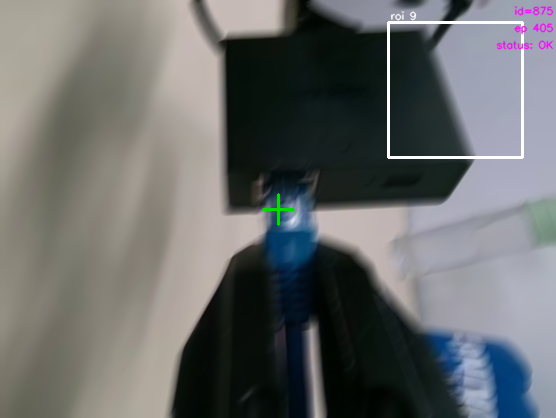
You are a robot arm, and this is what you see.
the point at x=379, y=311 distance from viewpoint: 3 inches
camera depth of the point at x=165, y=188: 9 inches
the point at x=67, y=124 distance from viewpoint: 7 inches
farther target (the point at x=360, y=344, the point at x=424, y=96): the point at x=424, y=96
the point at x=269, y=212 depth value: 4 inches
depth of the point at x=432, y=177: 4 inches
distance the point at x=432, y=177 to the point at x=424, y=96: 1 inch
